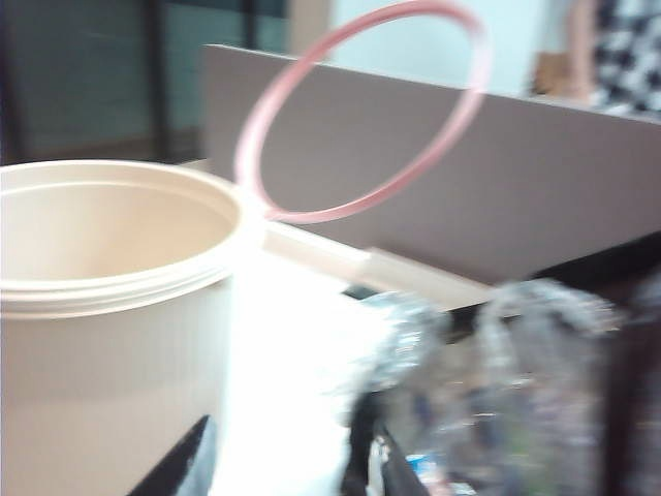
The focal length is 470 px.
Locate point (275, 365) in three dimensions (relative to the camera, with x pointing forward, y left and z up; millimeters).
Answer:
(597, 78, -151)

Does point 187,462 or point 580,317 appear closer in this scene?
point 187,462

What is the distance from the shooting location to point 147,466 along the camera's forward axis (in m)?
0.353

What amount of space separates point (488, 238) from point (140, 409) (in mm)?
572

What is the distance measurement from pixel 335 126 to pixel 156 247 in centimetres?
44.1

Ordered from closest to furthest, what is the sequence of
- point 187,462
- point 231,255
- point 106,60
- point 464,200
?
1. point 187,462
2. point 231,255
3. point 464,200
4. point 106,60

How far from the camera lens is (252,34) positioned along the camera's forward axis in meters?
3.953

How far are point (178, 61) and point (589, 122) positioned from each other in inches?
135.30

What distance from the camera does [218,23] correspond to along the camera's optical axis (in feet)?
11.955

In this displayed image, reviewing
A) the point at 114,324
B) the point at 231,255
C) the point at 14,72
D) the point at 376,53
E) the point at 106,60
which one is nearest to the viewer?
the point at 114,324

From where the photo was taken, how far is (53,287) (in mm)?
251

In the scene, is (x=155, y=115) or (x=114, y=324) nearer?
(x=114, y=324)

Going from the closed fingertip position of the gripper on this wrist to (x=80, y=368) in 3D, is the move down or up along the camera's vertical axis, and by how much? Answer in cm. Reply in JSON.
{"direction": "down", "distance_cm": 3.6}

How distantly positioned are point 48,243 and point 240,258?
22.3cm

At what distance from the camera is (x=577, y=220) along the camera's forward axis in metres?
0.662

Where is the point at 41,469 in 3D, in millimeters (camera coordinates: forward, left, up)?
(313, 197, -149)

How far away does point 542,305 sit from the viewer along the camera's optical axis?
29.6 cm

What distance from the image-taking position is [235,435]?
490 millimetres

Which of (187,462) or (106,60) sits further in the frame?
(106,60)

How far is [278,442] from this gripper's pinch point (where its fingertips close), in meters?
0.428

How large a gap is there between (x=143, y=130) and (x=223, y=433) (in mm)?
3386

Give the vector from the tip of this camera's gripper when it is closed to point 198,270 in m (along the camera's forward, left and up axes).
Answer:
(0.197, 0.077, 0.022)

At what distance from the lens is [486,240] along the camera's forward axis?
741 mm

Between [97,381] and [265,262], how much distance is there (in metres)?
0.562

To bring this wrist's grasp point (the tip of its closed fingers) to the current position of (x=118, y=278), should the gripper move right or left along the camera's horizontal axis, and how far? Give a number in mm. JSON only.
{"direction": "left", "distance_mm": 115}

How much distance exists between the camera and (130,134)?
3.327m

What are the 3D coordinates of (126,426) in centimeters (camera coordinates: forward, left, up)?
(32.3, 14.4, -12.3)
